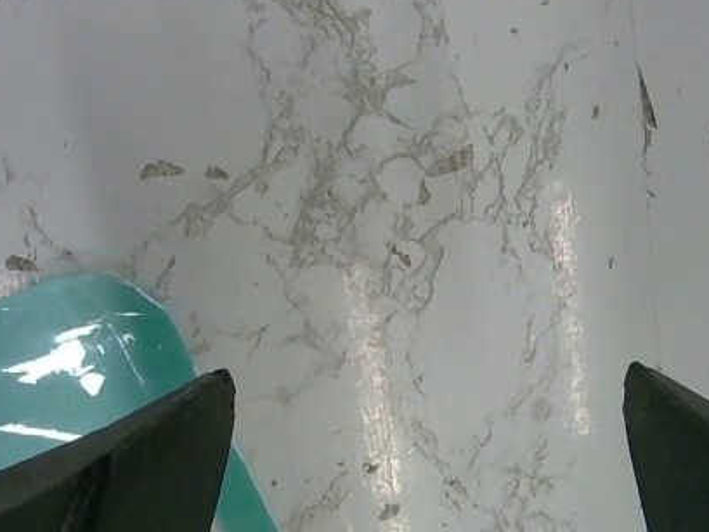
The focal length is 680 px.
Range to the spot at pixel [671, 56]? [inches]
around 13.8 in
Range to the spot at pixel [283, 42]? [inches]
around 11.5 in
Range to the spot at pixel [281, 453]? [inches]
around 11.9 in
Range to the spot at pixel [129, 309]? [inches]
around 11.0 in
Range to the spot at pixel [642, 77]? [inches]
around 13.6 in
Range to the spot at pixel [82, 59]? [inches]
around 10.6 in
